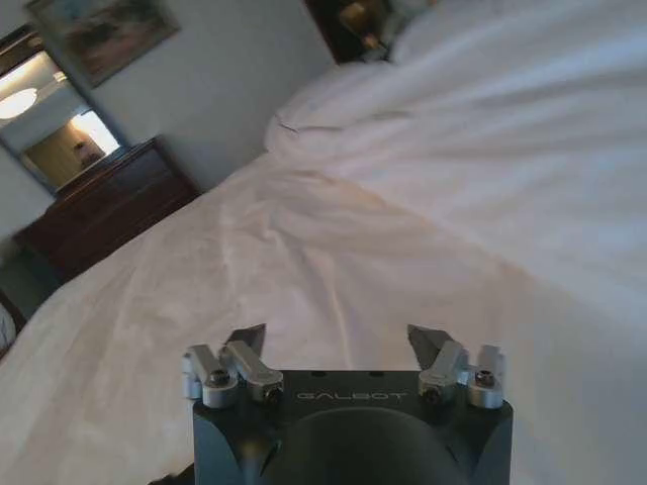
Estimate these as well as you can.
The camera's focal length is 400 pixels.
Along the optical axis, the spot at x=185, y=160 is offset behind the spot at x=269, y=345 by 2.61 m.
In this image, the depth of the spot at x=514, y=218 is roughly 0.33 m.
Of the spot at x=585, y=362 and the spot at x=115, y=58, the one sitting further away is the spot at x=115, y=58.
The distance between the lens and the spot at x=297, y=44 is 3.05 m.
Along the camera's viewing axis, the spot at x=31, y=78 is 2.62 m out.
